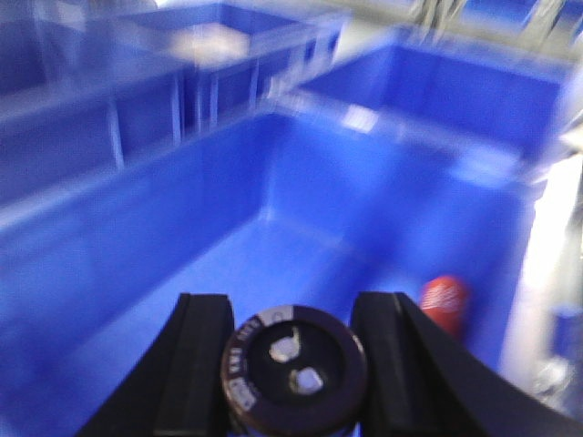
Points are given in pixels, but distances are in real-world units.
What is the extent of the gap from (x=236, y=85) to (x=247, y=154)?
200 mm

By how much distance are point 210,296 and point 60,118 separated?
15.87 inches

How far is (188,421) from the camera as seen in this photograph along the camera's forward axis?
0.07 metres

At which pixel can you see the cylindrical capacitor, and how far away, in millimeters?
[293,369], 87 millimeters

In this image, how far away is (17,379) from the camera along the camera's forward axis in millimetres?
341

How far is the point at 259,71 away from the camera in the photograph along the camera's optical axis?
66.8 cm

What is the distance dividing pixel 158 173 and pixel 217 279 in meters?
0.14

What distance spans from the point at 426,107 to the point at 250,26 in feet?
1.26

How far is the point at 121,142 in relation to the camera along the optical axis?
52.0cm

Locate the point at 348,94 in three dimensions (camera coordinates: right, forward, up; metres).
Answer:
(0.090, 0.709, 0.174)

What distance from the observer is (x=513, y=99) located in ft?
2.59

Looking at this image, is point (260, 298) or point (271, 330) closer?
point (271, 330)

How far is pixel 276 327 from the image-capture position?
94 millimetres

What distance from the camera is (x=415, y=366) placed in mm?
86

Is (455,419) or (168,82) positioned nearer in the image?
(455,419)

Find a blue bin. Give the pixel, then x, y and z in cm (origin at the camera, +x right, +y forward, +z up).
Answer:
(383,191), at (9.9, 48.4, 1.4)

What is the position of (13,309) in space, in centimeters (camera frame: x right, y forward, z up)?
(-19.1, 31.2, -7.3)

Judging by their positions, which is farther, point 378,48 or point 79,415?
point 378,48

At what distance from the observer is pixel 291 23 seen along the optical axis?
0.83 m
